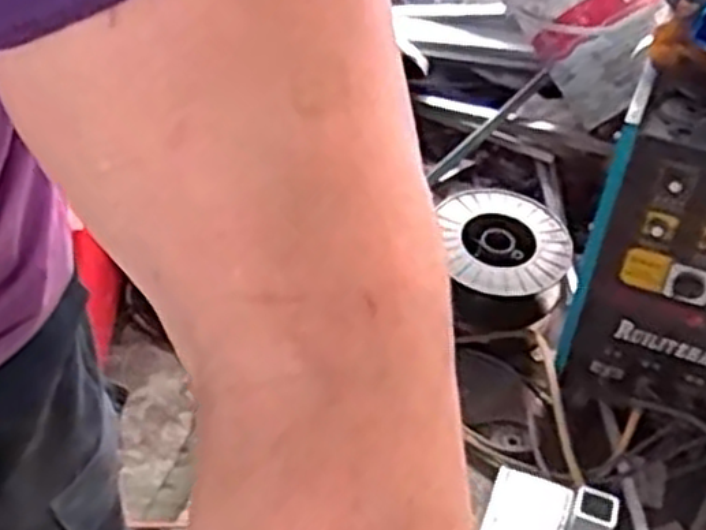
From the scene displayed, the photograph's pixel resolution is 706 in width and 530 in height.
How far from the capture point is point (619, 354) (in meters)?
1.565

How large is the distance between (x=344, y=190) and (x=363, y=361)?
0.040 metres

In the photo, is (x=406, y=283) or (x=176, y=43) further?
(x=406, y=283)

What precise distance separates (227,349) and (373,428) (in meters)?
0.039

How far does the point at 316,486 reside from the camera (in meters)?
0.218

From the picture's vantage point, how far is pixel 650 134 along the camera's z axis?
1.341 metres

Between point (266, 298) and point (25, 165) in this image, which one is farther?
point (25, 165)

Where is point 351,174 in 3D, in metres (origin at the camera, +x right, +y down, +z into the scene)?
(-0.001, -0.021, 0.220)

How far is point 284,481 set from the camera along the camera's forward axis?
0.218 meters

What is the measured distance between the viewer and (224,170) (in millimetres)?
210

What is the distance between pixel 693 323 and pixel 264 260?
54.37 inches

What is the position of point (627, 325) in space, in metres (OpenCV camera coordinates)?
(0.436, 0.097, 1.538)

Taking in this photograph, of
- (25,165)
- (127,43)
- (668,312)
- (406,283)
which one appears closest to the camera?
(127,43)

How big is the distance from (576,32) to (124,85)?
1895mm

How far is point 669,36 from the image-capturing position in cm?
133.4

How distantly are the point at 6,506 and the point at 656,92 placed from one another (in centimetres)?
109.8

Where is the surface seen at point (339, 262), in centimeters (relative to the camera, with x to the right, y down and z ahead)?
(-0.3, 0.0, 21.7)

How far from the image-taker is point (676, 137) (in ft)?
4.352

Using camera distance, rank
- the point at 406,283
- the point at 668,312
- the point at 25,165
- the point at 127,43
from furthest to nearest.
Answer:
the point at 668,312, the point at 25,165, the point at 406,283, the point at 127,43

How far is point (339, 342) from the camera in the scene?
0.216m

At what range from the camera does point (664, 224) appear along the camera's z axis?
4.592 feet

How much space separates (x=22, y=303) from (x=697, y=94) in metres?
1.066
